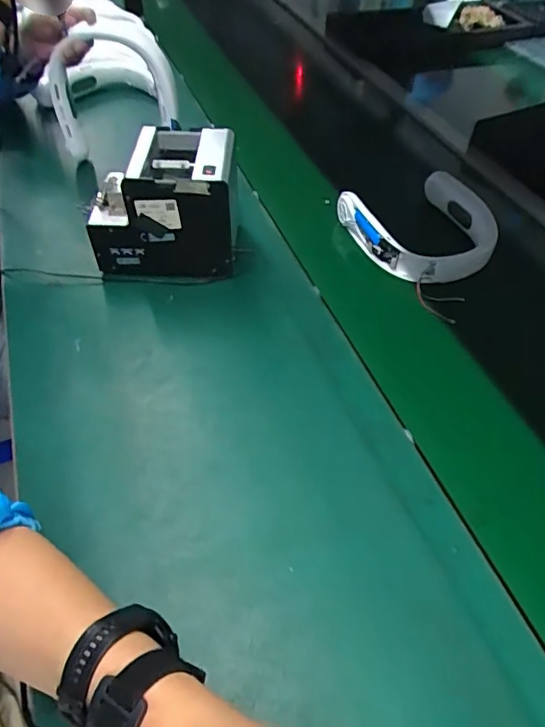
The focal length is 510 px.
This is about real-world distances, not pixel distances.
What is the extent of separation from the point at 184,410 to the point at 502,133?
2.897 ft

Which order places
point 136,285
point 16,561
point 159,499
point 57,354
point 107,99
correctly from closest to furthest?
point 16,561 → point 159,499 → point 57,354 → point 136,285 → point 107,99

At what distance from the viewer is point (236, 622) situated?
1.418 feet

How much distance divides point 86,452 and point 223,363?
0.604 ft

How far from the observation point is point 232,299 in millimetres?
691

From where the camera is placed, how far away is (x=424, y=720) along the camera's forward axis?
38.7 cm

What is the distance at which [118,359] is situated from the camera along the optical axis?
0.610 metres

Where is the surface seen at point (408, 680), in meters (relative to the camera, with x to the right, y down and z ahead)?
(0.107, 0.250, 0.405)

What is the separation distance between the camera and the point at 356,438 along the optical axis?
552mm

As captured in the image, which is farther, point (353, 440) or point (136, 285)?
point (136, 285)

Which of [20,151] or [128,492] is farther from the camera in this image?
[20,151]

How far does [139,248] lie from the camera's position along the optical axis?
670mm

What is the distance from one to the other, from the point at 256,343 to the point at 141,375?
147 millimetres

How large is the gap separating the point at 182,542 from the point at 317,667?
15.6 centimetres

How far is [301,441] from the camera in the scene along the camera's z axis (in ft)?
1.809

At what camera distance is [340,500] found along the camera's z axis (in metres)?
0.505

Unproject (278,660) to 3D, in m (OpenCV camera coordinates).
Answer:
(0.005, 0.242, 0.417)

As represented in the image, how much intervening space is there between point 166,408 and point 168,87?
0.509 metres

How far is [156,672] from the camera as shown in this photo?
0.300 meters

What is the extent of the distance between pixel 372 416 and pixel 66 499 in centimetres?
33.4

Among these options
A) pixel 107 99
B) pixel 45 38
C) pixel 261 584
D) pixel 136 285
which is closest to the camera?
pixel 261 584

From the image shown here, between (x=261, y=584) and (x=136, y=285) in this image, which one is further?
(x=136, y=285)

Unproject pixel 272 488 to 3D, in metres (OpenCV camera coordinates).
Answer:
(0.000, 0.125, 0.513)
